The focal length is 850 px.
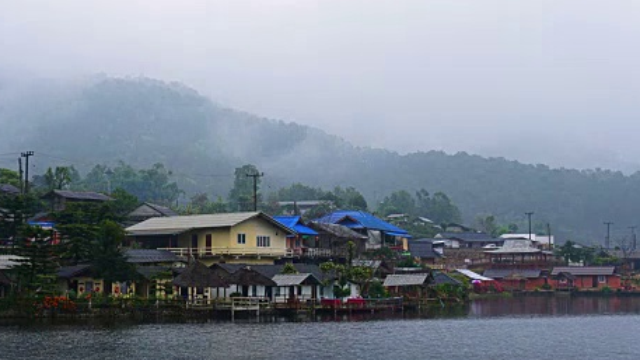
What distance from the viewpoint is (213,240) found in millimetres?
73820

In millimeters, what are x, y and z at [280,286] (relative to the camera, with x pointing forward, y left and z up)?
(64388, 2979, -8078)

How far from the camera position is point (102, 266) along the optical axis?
2278 inches

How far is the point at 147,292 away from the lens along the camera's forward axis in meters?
60.8

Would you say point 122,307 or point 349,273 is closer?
point 122,307

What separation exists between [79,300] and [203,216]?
26.0 m

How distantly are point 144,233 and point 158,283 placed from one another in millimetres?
17498

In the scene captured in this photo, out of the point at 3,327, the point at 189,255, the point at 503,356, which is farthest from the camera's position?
the point at 189,255

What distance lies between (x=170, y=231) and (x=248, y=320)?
18.8 m

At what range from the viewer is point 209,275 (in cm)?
5826

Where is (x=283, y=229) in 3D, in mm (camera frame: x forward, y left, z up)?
(76848, 3302, -4440)

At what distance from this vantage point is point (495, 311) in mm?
72548

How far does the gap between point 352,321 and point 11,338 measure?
79.7 feet

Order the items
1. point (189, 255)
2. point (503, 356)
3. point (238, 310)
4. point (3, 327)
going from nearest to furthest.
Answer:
point (503, 356) < point (3, 327) < point (238, 310) < point (189, 255)

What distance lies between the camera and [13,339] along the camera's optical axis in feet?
137

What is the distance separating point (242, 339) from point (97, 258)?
17632mm

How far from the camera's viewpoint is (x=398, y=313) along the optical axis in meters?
66.8

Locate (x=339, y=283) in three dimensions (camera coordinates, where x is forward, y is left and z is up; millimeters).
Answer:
(68393, -1561, -8323)

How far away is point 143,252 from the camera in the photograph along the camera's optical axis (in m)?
69.1

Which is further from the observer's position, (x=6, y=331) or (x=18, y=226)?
(x=18, y=226)

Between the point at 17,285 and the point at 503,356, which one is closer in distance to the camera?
the point at 503,356

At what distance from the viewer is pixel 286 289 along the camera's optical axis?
65658 millimetres

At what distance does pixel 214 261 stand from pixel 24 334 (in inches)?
1159
